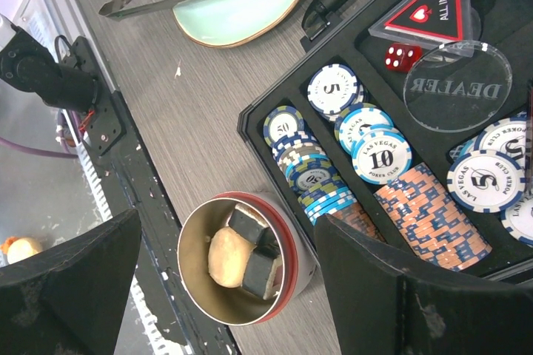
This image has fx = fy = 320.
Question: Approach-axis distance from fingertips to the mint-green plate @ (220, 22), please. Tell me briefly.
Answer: Looks like 28.3 cm.

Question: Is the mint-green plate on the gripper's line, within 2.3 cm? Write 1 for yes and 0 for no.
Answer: 0

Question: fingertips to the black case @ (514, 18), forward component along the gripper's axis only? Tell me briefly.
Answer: About 12.2 cm, forward only.

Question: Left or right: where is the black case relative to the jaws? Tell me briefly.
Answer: right

